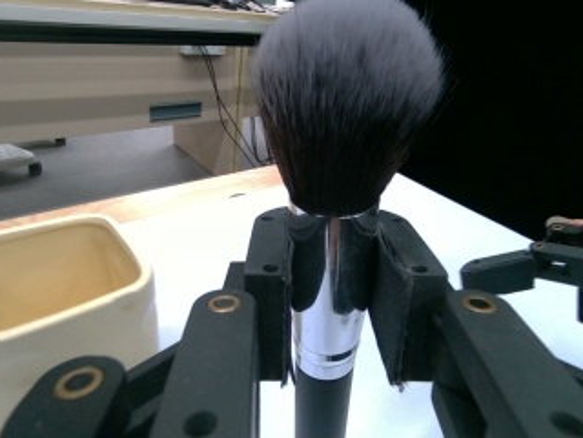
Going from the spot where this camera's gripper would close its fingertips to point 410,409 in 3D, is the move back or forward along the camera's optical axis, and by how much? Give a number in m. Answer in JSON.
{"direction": "forward", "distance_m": 0.159}

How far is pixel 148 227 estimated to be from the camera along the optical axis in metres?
0.42

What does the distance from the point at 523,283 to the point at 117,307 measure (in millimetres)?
218

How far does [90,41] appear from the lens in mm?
956

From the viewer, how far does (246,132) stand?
1.79m

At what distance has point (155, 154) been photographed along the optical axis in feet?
6.69

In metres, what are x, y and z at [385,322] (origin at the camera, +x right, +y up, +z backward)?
(0.021, -0.023, -0.088)

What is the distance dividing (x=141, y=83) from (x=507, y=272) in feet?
4.68

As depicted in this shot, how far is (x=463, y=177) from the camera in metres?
1.26

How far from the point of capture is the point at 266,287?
0.08 m

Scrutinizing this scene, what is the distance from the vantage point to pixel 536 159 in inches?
41.84

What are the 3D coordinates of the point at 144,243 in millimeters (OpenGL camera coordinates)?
(-148, -25, -396)

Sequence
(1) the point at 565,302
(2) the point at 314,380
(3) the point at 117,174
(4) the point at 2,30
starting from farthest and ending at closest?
(3) the point at 117,174 → (4) the point at 2,30 → (1) the point at 565,302 → (2) the point at 314,380

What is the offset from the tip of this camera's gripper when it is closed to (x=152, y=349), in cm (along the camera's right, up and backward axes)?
(-8.4, -6.3, -9.9)

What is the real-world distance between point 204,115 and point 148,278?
4.971 ft

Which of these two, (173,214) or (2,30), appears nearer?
(173,214)

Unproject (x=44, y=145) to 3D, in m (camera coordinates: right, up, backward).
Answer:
(-1.235, 0.369, -1.953)

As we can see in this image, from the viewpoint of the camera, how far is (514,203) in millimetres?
1148

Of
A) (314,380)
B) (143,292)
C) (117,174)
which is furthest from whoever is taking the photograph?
(117,174)

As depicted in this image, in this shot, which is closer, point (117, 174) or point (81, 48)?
point (81, 48)

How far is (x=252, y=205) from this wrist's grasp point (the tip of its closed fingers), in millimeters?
380

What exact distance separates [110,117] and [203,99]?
358 mm

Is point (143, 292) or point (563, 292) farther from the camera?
point (563, 292)

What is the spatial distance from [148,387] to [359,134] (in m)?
0.06

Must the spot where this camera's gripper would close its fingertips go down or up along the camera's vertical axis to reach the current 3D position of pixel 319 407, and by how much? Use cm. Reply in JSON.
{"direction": "down", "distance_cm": 5.0}

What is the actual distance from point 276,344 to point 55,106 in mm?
1452

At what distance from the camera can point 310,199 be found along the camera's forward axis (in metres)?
0.08
